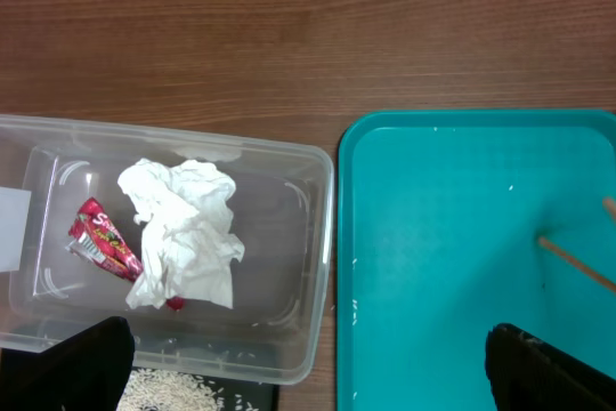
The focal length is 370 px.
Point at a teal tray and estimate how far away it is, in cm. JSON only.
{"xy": [463, 182], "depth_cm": 38.6}
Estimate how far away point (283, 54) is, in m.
0.41
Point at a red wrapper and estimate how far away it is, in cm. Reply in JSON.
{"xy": [98, 246], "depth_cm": 35.3}
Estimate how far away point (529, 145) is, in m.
0.39
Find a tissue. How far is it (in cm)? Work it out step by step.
Pixel: (179, 194)
Endpoints: (180, 164), (180, 296)
Size in pixels = 296 - 164 = 132 px
Actual size ≈ 12.5 cm
Depth = focal length * actual size / size in pixels = 370 * 12.5 / 132 = 35.0 cm
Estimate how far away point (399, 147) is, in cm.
39.2
